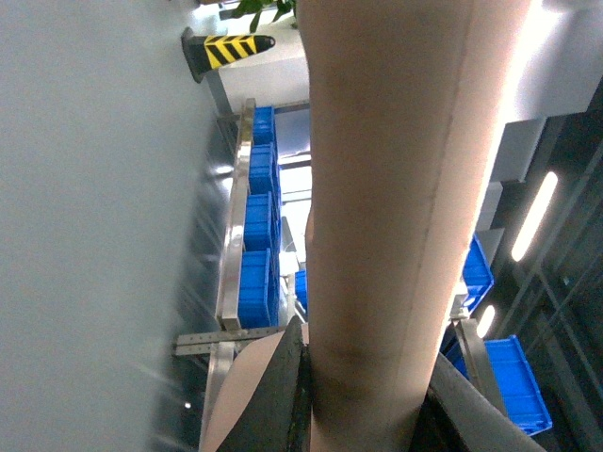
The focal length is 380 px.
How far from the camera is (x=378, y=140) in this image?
2.18 inches

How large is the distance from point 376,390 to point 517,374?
5.765ft

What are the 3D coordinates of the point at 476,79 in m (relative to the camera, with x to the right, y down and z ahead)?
(0.023, -0.022, 0.052)

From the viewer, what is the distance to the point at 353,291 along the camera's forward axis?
63 millimetres

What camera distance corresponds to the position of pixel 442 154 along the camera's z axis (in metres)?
0.056

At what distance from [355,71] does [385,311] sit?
38mm

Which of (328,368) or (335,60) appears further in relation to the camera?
(328,368)

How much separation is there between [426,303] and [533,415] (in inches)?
68.19

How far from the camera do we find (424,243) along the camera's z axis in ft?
0.201

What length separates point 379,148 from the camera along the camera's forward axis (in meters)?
0.056

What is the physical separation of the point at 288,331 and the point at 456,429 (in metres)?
0.041

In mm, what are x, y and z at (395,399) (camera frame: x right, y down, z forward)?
(16, 31, 71)

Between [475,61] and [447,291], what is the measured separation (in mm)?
36

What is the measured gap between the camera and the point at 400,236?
61 mm

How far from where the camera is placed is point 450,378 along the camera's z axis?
2.98 inches

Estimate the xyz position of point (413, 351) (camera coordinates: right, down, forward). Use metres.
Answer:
(0.018, 0.021, 0.067)

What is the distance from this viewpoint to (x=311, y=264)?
0.217ft

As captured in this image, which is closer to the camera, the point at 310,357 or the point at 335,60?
the point at 335,60

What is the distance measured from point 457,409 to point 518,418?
161.1 cm

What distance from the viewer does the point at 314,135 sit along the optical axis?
0.200ft
